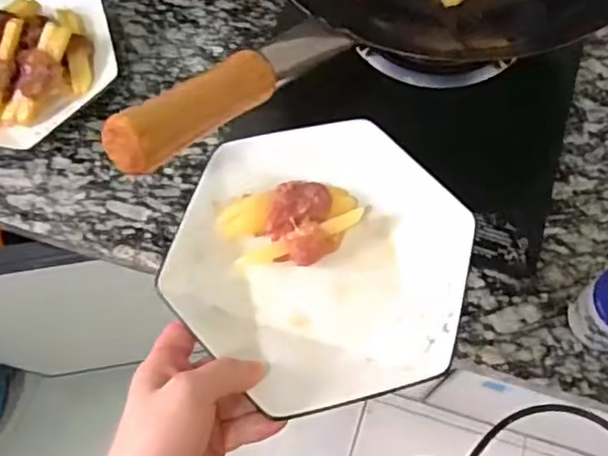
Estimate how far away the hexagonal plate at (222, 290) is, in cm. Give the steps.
Edge pixels: (158, 272), (468, 272)
Physical span ≈ 21.0 cm
Span in pixels = 468 − 158 = 310 px
Focal length ≈ 630 px
Depth = focal length × physical span / span in pixels = 630 × 21.0 / 310 = 42.7 cm
